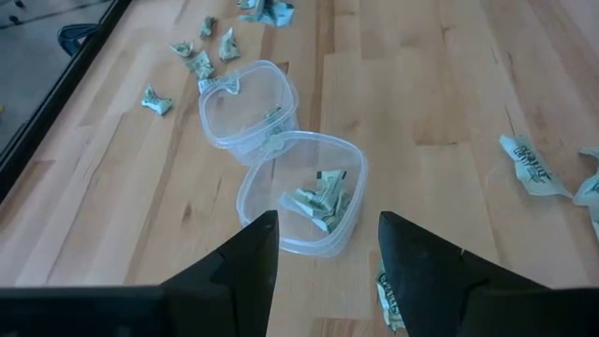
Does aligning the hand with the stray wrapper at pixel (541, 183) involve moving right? yes
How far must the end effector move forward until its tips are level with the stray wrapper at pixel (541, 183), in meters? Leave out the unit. 0.102
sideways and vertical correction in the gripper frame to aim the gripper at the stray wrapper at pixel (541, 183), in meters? right: 0.160 and down: 0.025
